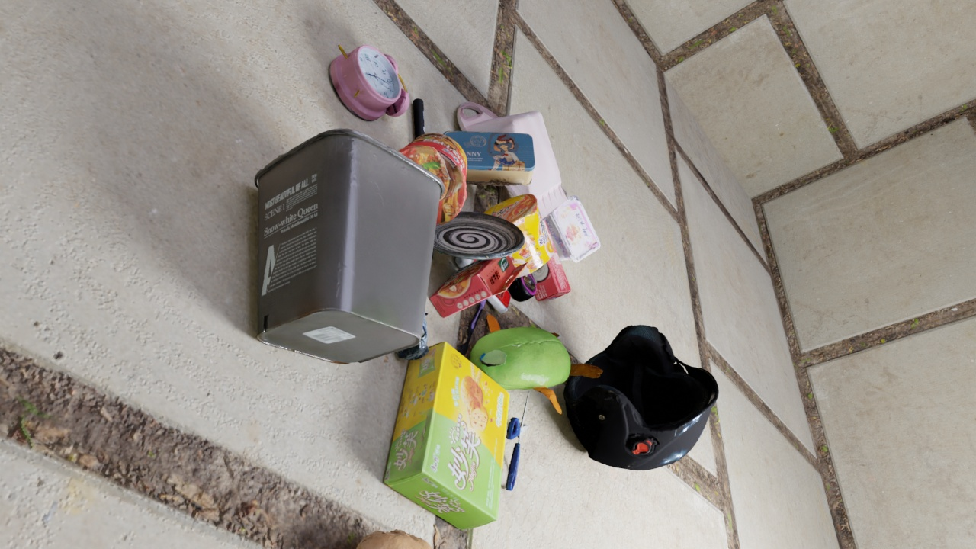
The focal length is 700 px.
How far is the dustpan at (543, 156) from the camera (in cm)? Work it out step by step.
Opposite edges: (464, 102), (547, 215)
Real size across the view ≈ 29.2 cm
Apparent size = sqrt((547 - 464)^2 + (215 - 102)^2) = 140 px
Distance from the camera = focal length * real size / apparent size = 700 * 29.2 / 140 = 146.0 cm
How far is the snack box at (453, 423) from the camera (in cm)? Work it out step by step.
Opposite edges: (467, 359), (436, 516)
Real size across the view ≈ 22.3 cm
Apparent size = sqrt((467 - 436)^2 + (516 - 359)^2) = 160 px
Distance from the camera = focal length * real size / apparent size = 700 * 22.3 / 160 = 97.6 cm
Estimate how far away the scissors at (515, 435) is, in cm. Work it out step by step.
Opposite edges: (527, 391), (511, 490)
Real size across the view ≈ 15.8 cm
Apparent size = sqrt((527 - 511)^2 + (490 - 391)^2) = 100 px
Distance from the camera = focal length * real size / apparent size = 700 * 15.8 / 100 = 110.6 cm
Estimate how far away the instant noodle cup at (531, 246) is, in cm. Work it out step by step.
Opposite edges: (505, 200), (540, 268)
Real size across the view ≈ 14.0 cm
Apparent size = sqrt((540 - 505)^2 + (268 - 200)^2) = 76 px
Distance from the camera = focal length * real size / apparent size = 700 * 14.0 / 76 = 128.9 cm
